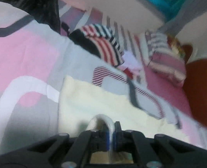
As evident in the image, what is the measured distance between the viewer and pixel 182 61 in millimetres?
1364

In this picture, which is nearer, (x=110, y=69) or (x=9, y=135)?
(x=9, y=135)

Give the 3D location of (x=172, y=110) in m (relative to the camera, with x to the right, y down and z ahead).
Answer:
(0.247, 0.093, 0.470)

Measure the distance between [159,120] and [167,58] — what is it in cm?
111.1

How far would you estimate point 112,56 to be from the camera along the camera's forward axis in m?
0.777

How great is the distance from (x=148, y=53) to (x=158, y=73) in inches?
9.23

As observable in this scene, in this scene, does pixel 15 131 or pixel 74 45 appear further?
pixel 74 45

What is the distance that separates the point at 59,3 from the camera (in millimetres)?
1108

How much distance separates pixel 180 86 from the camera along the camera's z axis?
4.663 feet

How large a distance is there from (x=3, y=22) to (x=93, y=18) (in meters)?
1.208

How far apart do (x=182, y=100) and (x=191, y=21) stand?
1164 mm

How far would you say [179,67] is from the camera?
132.2cm

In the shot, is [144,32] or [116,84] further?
[144,32]

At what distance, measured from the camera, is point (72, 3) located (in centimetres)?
122.7

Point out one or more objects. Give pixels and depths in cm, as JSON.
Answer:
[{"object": "small cream garment", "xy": [96, 100], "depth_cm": 27.0}, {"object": "black bag", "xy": [42, 3], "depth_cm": 54.9}, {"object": "red-brown headboard", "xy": [205, 86], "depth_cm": 129.4}, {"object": "patterned bedspread", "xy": [9, 51], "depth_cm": 20.8}]

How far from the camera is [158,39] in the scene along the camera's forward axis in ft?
4.795

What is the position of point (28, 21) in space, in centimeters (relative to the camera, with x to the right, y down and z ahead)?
(-17.9, -14.7, 28.5)

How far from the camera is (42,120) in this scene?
18.0cm
